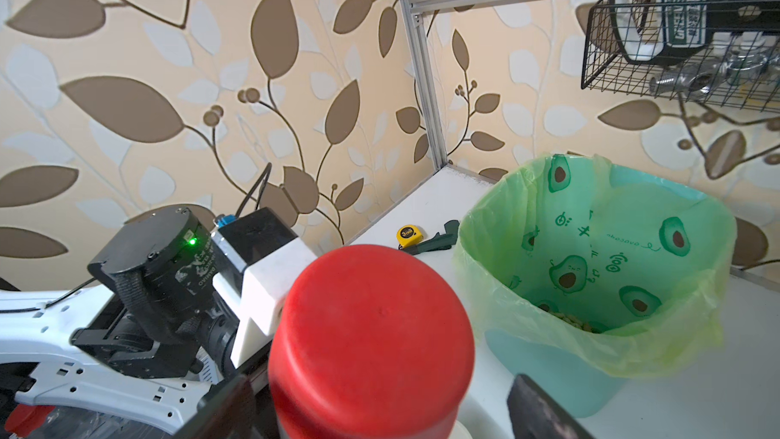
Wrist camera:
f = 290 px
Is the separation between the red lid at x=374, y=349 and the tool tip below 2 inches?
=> yes
